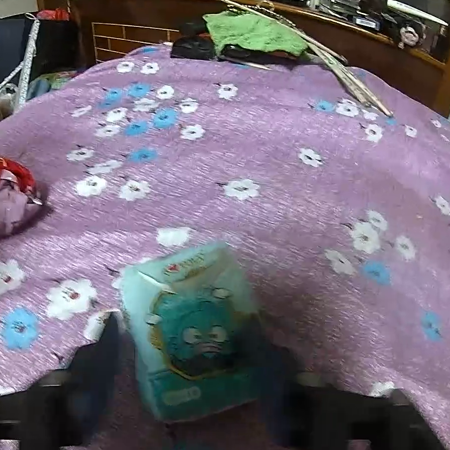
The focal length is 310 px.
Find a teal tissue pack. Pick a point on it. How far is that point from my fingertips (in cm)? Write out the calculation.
Where the fingertips would meet: at (183, 325), depth ~ 12.9 cm
Teal tissue pack: at (187, 305), depth ~ 12.3 cm
Forward = object depth - fingertip depth = 12.3 - 12.9 = -0.6 cm
Right of the fingertips ~ 0.2 cm
Down from the fingertips ~ -1.0 cm
Distance = sqrt(forward**2 + right**2 + down**2) = sqrt((-0.6)**2 + 0.2**2 + (-1.0)**2) = 1.2 cm
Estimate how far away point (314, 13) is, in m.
0.477
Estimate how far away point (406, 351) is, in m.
0.127
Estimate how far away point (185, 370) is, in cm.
10.7
